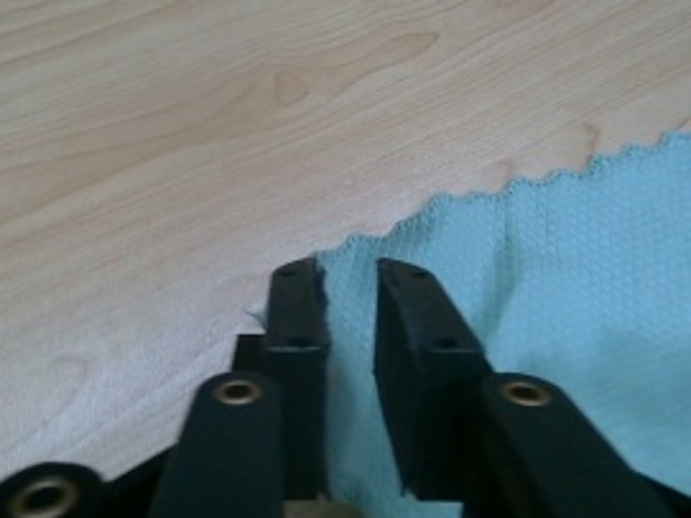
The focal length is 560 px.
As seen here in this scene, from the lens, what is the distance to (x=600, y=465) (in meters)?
0.059

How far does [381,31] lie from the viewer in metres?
0.198

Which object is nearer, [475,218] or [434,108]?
[475,218]

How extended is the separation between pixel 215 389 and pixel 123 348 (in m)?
0.077

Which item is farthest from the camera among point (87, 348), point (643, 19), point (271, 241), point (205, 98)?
point (643, 19)

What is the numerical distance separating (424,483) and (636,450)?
6.2 centimetres

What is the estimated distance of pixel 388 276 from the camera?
9.9cm

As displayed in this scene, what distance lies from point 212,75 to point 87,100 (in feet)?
0.134

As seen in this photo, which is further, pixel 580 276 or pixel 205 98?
pixel 205 98

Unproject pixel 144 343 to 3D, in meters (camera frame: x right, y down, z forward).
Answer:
(-0.051, 0.021, 0.136)

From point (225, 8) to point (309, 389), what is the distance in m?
0.167

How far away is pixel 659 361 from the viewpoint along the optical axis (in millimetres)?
135

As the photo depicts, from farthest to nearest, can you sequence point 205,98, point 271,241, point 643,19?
1. point 643,19
2. point 205,98
3. point 271,241

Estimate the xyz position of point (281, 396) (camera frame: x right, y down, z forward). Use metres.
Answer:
(-0.009, 0.019, 0.074)

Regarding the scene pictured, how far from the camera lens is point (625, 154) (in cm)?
18.1

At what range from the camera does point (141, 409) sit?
0.129m

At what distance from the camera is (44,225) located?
0.489 feet

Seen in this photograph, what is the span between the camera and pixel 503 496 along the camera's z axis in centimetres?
6.4

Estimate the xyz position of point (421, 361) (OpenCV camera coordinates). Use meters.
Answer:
(0.010, 0.014, 0.077)

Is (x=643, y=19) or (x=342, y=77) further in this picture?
(x=643, y=19)

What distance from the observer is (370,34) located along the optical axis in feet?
0.647

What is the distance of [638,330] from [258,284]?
9.5 cm
